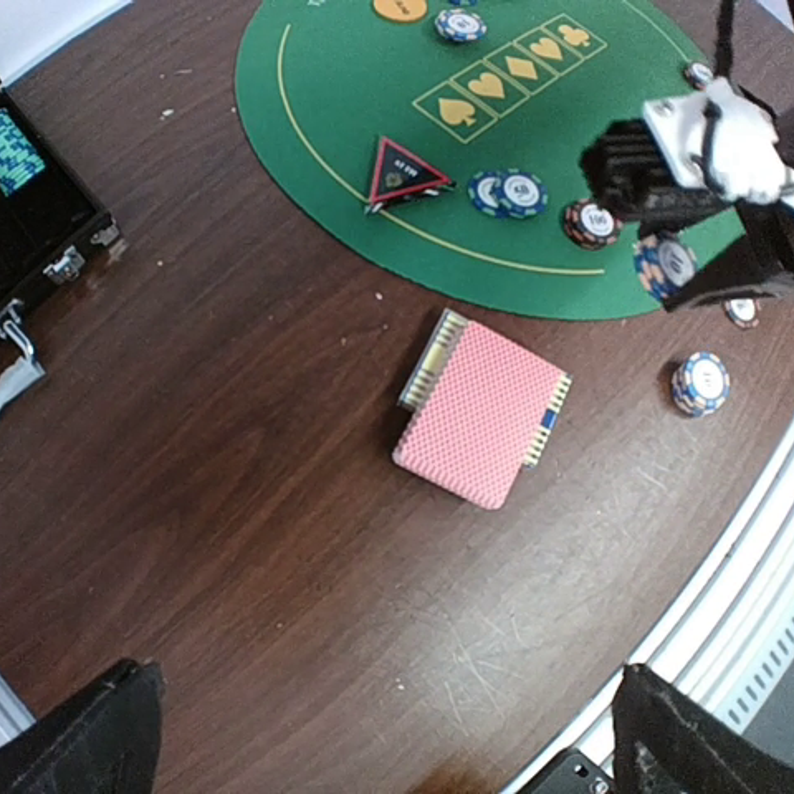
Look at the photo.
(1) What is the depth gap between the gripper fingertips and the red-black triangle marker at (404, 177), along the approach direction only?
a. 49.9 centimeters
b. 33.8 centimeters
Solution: b.
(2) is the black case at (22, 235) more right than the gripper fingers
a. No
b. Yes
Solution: a.
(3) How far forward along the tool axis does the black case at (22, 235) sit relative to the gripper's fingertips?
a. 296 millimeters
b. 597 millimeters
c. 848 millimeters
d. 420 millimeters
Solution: a.
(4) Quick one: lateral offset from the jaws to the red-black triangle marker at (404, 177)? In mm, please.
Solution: right by 15 millimeters
